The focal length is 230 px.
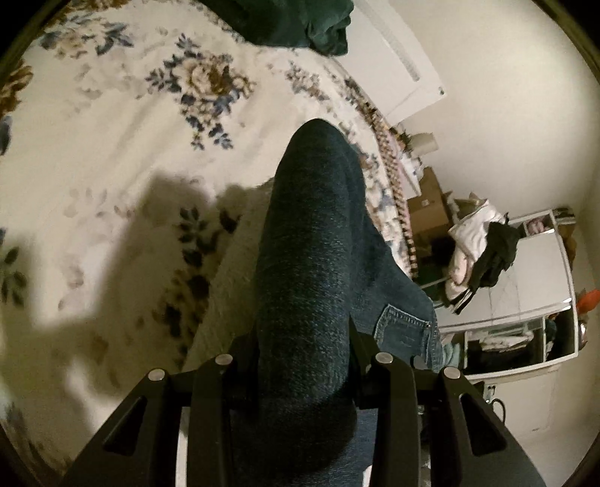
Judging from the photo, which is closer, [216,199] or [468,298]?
[216,199]

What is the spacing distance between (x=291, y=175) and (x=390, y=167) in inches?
32.49

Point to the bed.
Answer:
[112, 149]

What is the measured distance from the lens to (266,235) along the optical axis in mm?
107

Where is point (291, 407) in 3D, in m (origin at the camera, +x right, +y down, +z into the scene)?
(-0.004, 0.053, 0.068)

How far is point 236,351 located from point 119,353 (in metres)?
0.146

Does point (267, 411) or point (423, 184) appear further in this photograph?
point (423, 184)

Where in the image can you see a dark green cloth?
[296, 22]

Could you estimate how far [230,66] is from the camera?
30.3 centimetres

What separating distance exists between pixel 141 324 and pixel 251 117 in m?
0.332

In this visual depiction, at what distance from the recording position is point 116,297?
148 mm

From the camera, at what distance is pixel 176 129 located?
8.52 inches

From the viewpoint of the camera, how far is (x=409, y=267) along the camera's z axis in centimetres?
67.6

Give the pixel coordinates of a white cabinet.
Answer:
(525, 306)

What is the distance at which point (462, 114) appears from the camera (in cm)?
110.0

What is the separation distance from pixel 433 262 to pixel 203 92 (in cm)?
198.5

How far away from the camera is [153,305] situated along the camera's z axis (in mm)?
173

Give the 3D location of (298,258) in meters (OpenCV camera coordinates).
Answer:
(-0.002, 0.001, 0.094)

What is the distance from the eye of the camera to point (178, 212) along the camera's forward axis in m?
0.210

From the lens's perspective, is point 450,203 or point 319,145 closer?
point 319,145
